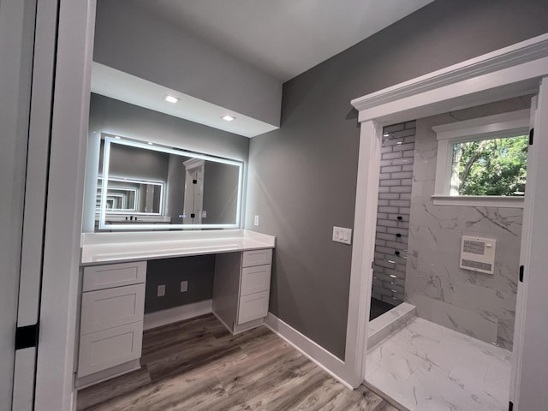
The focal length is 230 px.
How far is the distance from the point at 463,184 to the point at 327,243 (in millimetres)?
2106

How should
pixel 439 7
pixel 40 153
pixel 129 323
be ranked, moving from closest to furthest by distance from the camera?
pixel 40 153, pixel 439 7, pixel 129 323

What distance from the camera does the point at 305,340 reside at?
2.08m

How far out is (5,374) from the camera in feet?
1.86

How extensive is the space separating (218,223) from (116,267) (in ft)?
4.24

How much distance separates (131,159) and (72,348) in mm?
1901

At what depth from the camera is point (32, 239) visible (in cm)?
59

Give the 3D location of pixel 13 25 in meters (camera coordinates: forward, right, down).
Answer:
(0.55, -0.62, -0.43)

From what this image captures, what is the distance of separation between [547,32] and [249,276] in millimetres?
2484

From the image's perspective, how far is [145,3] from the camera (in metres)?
1.55

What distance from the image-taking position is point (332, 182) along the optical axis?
6.31 ft

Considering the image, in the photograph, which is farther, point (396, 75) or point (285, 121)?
point (285, 121)

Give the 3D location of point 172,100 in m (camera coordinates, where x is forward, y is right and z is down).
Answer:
(1.96, -0.87, -0.90)

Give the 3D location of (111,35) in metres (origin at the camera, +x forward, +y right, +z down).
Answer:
(1.51, -1.07, -1.12)

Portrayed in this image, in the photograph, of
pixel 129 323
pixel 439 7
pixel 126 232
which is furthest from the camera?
pixel 126 232

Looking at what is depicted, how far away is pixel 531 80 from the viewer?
1.09 m

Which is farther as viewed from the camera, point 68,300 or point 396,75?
point 396,75

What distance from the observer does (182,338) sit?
218cm

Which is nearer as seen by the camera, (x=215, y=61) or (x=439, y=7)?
(x=439, y=7)

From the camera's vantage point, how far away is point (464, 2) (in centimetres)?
130

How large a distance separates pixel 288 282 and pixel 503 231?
2.29 metres

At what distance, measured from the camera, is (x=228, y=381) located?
1.70 metres

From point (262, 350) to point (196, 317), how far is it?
92cm
